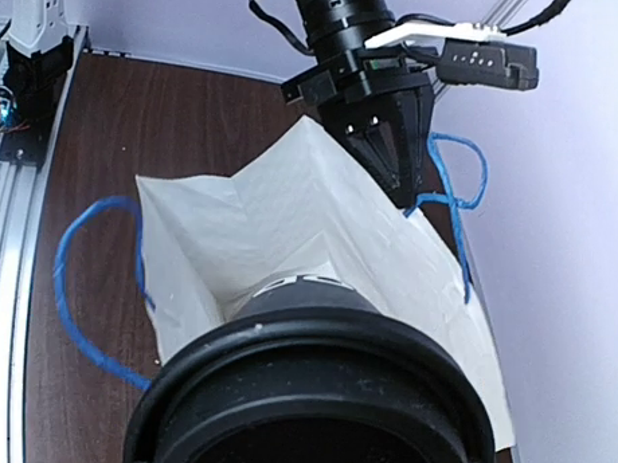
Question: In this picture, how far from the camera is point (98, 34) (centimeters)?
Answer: 70.8 cm

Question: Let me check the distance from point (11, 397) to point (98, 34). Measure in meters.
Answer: 0.622 m

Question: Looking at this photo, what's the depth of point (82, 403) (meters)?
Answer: 0.436 m

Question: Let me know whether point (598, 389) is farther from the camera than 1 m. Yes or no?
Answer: No

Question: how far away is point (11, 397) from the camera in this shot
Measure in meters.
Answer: 0.401 m

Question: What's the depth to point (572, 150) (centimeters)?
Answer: 64.7 cm

